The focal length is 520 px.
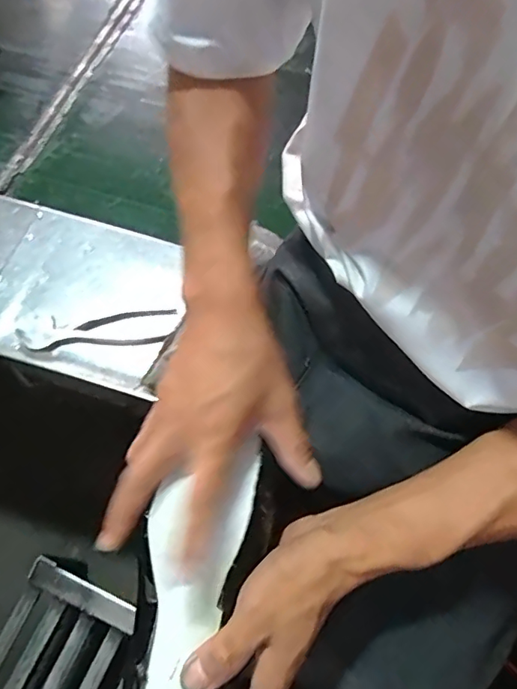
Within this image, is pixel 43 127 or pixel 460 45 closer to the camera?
pixel 460 45

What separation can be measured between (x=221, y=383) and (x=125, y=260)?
16.42 inches

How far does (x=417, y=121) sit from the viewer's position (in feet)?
0.929

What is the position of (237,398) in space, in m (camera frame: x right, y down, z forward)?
(-0.014, 0.035, 0.341)

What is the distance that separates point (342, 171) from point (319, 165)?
0.049 feet

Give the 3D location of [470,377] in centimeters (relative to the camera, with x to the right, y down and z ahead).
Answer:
(15.5, 2.4, 37.6)

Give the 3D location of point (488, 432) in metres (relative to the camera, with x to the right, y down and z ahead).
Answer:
(0.177, 0.068, 0.397)

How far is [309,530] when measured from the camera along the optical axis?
368 mm

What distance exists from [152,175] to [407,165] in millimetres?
574

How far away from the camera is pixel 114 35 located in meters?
0.964

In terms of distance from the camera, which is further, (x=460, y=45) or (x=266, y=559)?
(x=266, y=559)

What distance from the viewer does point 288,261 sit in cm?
47.3

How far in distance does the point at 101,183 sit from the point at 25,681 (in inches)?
33.07

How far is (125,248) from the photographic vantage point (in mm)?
711

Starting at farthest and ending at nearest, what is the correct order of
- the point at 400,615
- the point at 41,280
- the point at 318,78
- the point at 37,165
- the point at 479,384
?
the point at 37,165 > the point at 41,280 > the point at 400,615 > the point at 479,384 > the point at 318,78

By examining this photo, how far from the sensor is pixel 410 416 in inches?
16.35

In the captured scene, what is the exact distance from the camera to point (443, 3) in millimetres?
229

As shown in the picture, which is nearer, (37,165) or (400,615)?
(400,615)

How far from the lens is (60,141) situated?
829 mm

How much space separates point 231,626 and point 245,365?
0.550 feet

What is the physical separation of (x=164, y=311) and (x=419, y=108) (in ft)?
1.490

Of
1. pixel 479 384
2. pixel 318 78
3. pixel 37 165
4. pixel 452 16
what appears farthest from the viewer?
pixel 37 165

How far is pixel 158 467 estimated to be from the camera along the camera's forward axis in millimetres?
358
